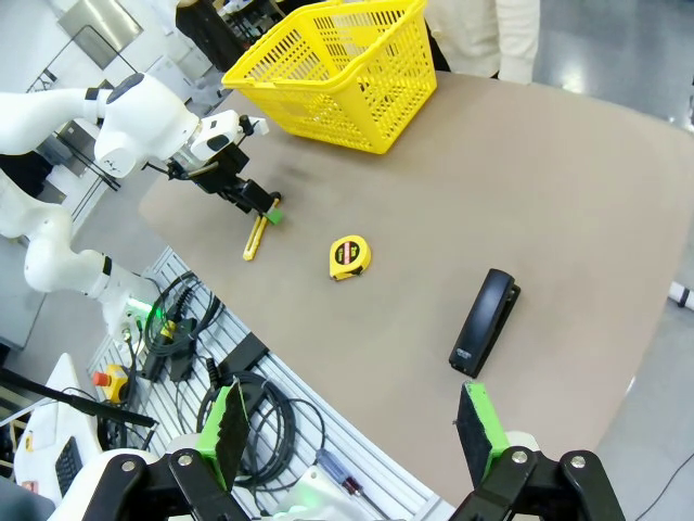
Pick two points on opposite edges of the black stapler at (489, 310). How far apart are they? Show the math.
Actual size ~ 11.5 cm
Edge pixels: (459, 371), (508, 274)
Apparent size = sqrt((508 - 459)**2 + (371 - 274)**2) = 109 px
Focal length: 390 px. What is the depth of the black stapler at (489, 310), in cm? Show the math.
Depth = focal length * actual size / apparent size = 390 * 11.5 / 109 = 41.1 cm
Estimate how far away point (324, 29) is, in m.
0.714
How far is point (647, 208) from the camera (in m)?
0.389
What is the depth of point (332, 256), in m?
0.557
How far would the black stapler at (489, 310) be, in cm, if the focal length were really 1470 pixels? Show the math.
Depth = focal length * actual size / apparent size = 1470 * 11.5 / 109 = 155.1 cm
